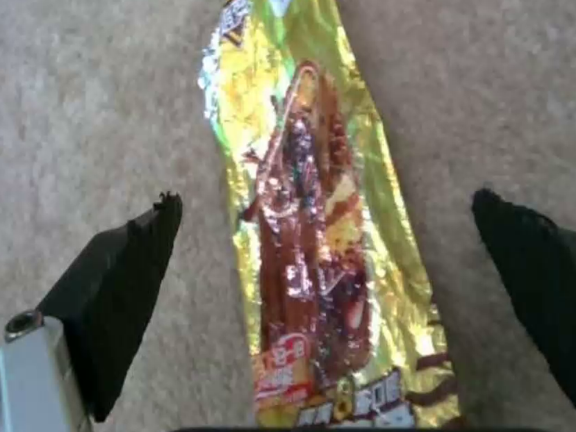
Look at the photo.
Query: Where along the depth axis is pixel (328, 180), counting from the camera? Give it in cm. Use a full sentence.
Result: Pixel (328, 180) has a depth from the camera of 12.2 cm.
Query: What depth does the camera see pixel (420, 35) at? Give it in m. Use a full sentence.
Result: In camera coordinates, pixel (420, 35) has a depth of 0.118 m.
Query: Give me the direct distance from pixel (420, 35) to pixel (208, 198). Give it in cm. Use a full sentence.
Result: As the crow flies, pixel (420, 35) to pixel (208, 198) is 9.8 cm.
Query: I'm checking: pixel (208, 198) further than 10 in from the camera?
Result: No
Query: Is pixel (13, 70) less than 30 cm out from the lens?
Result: Yes
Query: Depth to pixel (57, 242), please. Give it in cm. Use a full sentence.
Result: In camera coordinates, pixel (57, 242) has a depth of 19.0 cm.
